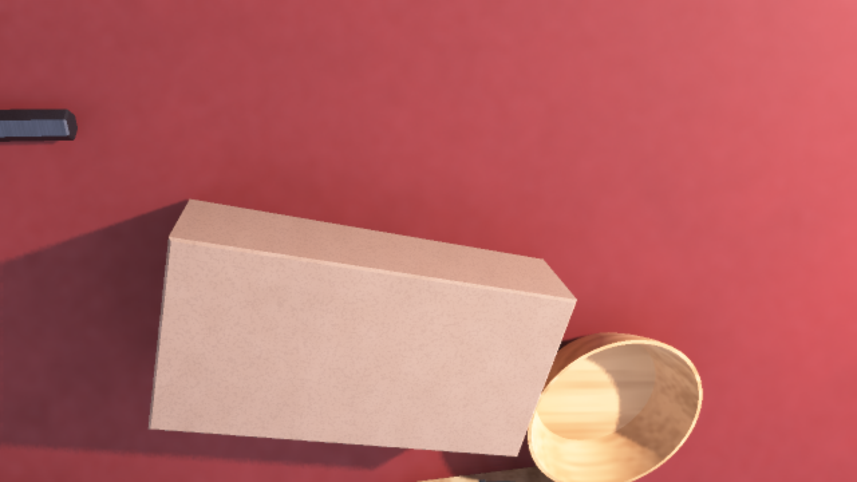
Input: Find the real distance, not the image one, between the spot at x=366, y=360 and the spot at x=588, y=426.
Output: 4.6 inches
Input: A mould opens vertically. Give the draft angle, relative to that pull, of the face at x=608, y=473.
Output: 21°
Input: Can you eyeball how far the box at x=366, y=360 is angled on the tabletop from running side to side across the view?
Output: 15°
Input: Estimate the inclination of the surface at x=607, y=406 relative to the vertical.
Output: 90°
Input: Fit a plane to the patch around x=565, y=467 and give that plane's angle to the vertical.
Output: 23°
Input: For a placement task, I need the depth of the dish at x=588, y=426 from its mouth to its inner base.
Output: 0.7 inches
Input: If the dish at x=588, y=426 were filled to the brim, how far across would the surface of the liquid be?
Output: 2.7 inches
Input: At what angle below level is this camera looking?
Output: 64°
